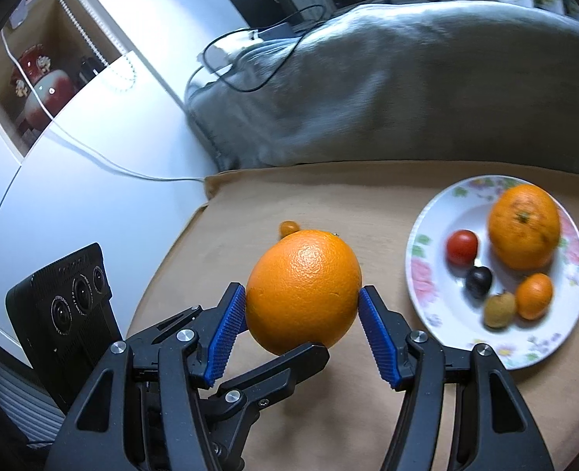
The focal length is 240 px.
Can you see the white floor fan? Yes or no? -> No.
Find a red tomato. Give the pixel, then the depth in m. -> x=461, y=246, 0.161 m
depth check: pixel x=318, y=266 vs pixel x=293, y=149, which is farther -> Pixel x=293, y=149.
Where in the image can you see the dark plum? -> x=478, y=280
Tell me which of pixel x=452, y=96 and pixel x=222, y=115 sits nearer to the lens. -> Pixel x=452, y=96.
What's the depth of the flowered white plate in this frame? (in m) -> 0.171 m.
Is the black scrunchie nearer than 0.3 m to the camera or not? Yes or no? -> Not in this picture.
